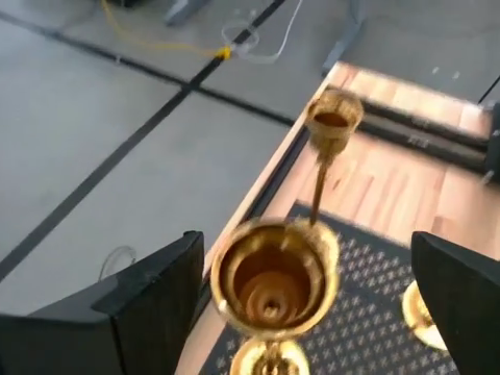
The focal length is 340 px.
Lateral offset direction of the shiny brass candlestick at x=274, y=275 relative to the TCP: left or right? Left.
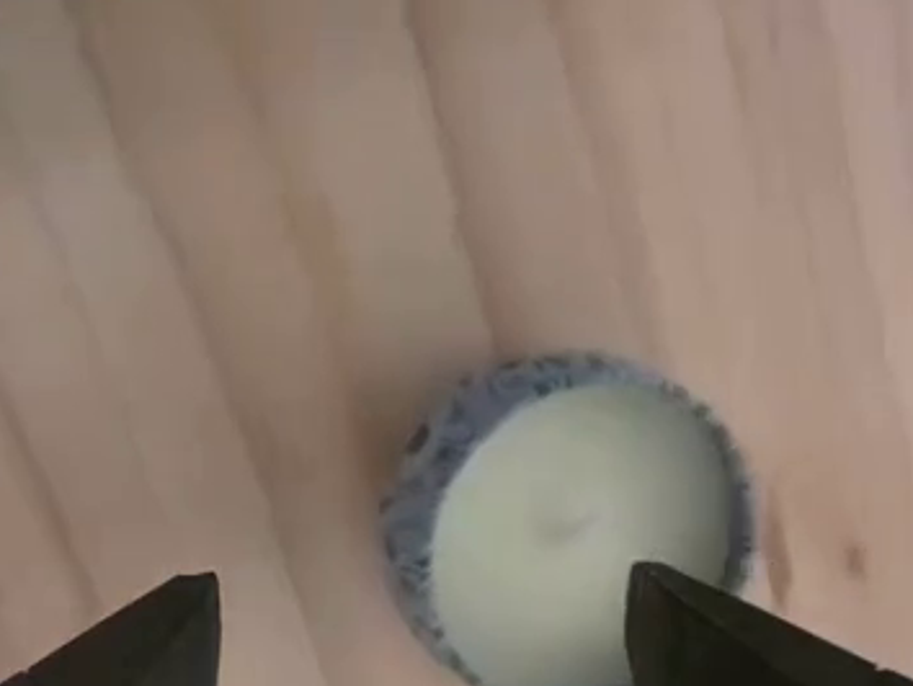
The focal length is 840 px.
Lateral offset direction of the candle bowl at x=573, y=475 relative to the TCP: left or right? Right.
